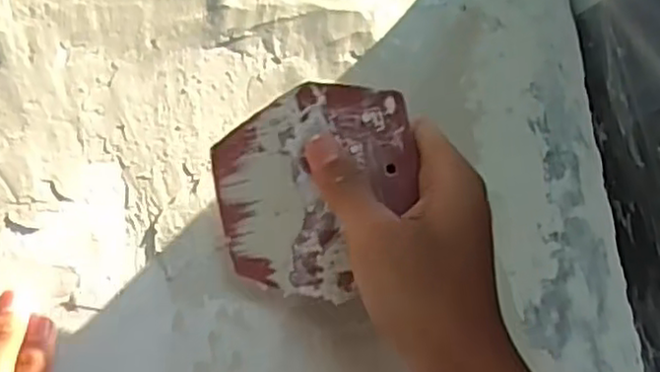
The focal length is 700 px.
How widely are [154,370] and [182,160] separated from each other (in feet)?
0.332

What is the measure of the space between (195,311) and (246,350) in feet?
0.103

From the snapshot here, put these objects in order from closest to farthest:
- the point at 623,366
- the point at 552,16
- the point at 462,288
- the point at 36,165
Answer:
the point at 462,288, the point at 36,165, the point at 623,366, the point at 552,16

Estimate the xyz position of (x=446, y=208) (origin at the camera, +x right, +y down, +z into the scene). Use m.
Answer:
(0.049, 0.009, 0.293)

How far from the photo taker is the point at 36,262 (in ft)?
1.021

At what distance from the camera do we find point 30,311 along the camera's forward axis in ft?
0.989

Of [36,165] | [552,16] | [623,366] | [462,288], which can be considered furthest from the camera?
[552,16]

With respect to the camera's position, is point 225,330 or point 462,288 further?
point 225,330

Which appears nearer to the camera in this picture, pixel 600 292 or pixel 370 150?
pixel 370 150

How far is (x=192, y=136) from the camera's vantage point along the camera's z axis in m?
0.353

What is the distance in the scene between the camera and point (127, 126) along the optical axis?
0.341 meters

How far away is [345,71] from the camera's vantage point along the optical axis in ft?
1.306

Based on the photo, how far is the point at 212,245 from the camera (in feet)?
1.131

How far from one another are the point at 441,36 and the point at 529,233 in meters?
0.130

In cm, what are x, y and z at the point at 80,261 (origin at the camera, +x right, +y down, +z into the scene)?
(-11.4, 3.5, 31.9)

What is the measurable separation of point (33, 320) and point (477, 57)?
29.2cm

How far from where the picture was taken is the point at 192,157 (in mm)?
351

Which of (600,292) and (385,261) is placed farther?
(600,292)

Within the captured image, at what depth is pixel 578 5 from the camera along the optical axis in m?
0.475

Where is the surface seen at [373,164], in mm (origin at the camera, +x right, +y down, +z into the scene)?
(20, -10, 324)

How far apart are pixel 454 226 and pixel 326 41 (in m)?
0.153

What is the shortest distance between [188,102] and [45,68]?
6.9 centimetres

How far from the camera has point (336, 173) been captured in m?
0.314
